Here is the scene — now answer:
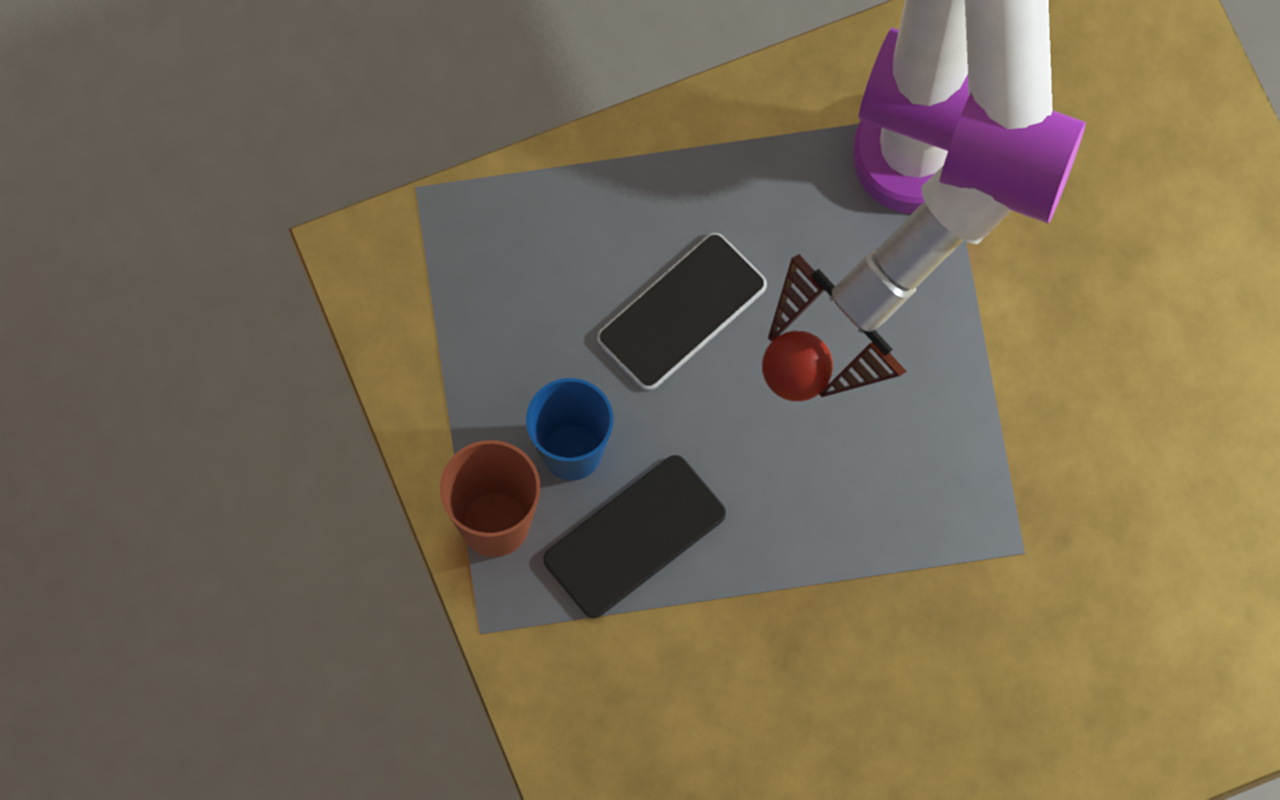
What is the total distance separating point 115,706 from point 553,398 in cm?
94.5

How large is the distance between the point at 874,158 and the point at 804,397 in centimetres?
41.5

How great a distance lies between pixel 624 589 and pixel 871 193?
1.384ft

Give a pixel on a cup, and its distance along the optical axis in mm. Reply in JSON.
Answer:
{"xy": [570, 426], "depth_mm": 3624}

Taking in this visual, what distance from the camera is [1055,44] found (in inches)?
147.27

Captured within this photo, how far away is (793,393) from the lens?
331.3cm

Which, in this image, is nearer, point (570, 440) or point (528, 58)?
point (570, 440)

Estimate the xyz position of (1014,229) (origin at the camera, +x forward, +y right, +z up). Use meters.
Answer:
(3.685, 0.331, 0.150)

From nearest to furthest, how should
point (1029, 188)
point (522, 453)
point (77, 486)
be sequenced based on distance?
1. point (1029, 188)
2. point (522, 453)
3. point (77, 486)

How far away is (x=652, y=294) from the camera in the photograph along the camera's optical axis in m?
3.658

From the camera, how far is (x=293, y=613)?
435.3cm

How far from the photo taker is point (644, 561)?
358.2 cm

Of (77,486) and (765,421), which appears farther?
(77,486)

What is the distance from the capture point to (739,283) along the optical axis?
366.1cm

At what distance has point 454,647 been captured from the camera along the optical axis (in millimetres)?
4341

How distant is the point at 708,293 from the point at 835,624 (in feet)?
1.038

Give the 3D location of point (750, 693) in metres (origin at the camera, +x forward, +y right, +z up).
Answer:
(3.554, 0.094, -0.250)

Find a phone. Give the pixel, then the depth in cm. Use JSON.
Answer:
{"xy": [634, 536], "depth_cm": 358.9}

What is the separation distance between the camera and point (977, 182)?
125.76 inches
